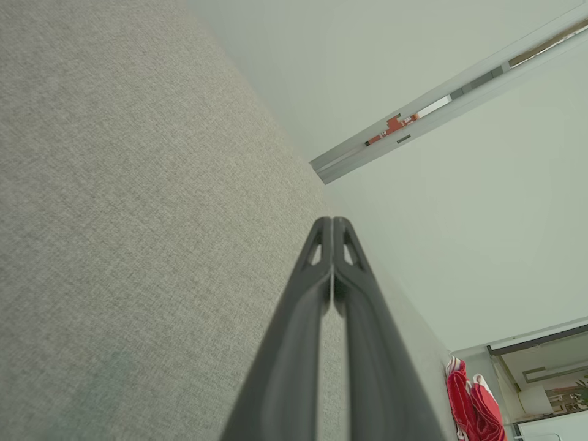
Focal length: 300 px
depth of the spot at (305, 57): 65 cm
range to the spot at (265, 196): 31 cm
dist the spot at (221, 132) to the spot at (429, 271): 87 cm
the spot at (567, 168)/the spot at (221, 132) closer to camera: the spot at (221, 132)
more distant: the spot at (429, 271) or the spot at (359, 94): the spot at (429, 271)
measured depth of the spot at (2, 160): 15 cm
